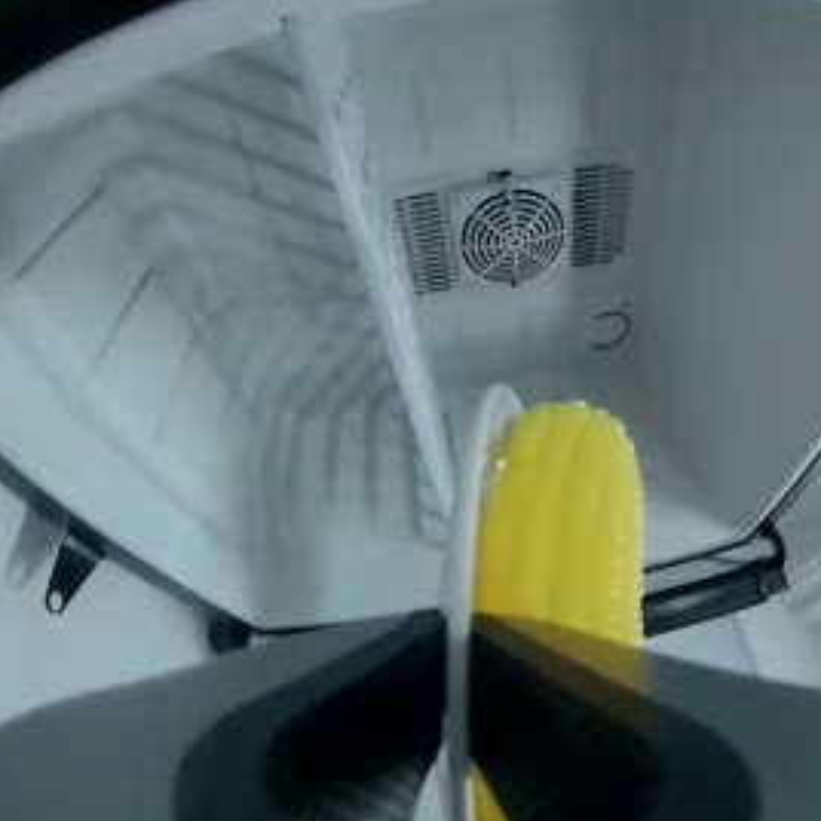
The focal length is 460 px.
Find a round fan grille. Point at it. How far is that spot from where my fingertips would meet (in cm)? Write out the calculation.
Where the fingertips would meet: at (493, 603), depth ≈ 11.0 cm
Round fan grille: at (513, 234), depth ≈ 33.8 cm
Forward = object depth - fingertip depth = 33.8 - 11.0 = 22.8 cm
Right of the fingertips ≈ 3.0 cm
Down from the fingertips ≈ -17.2 cm
Total distance = √(forward² + right² + down²) = √(22.8² + 3.0² + (-17.2)²) = 28.7 cm
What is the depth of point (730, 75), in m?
0.221
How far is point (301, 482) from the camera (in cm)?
41.0
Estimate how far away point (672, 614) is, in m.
0.326
